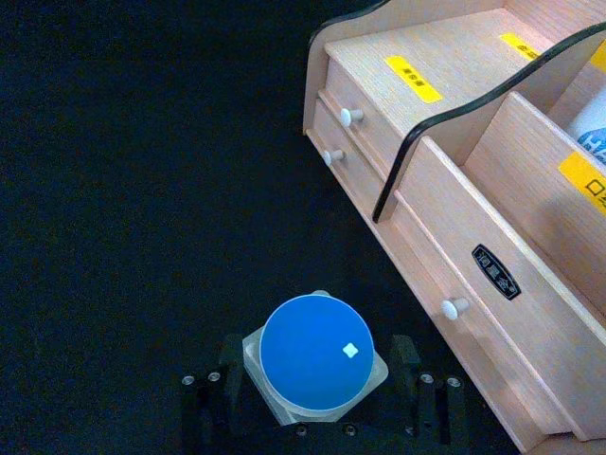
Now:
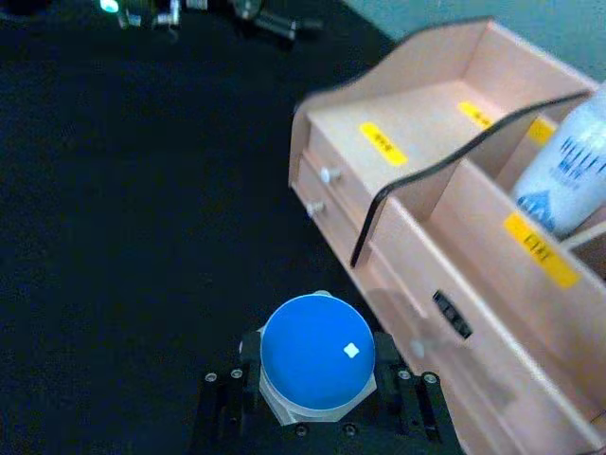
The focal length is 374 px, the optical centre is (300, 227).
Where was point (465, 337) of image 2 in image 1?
[510, 298]
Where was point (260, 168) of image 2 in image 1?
[271, 114]
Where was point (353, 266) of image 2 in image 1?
[376, 221]
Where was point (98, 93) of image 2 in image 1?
[90, 33]
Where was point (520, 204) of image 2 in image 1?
[581, 143]
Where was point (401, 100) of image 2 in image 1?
[432, 30]
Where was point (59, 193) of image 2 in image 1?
[51, 142]
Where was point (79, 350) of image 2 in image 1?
[76, 310]
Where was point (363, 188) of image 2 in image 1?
[391, 128]
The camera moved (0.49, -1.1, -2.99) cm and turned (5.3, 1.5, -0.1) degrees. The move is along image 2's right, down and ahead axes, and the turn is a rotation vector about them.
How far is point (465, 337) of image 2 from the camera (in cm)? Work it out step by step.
In image 1: (510, 298)
Lens distortion: small
Without the rotation = (510, 298) rotated by (-5.3, -1.5, 0.1) degrees = (502, 334)
Parallax in x = 502 − 465 = 37 px
Pixels from centre = 502 − 300 = 202 px
Depth = (focal length × move right − pixels from centre × move ahead) / parallax = (374 × 0.49 − 202 × (-2.99)) / 37 = (183.26 − (-603.98)) / 37 = 787.24 / 37 = 21.3 cm
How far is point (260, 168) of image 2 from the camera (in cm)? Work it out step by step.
In image 1: (271, 114)
Lens distortion: small
Without the rotation = (271, 114) rotated by (-5.3, -1.5, 0.1) degrees = (262, 151)
Parallax in y = 151 − 168 = -17 px
Pixels from centre = 151 − 227 = -76 px
Depth = (focal length × move down − pixels from centre × move ahead) / parallax = (374 × (-1.1) − (-76) × (-2.99)) / (-17) = (-411.4 − 227.24) / (-17) = -638.64 / (-17) = 37.6 cm
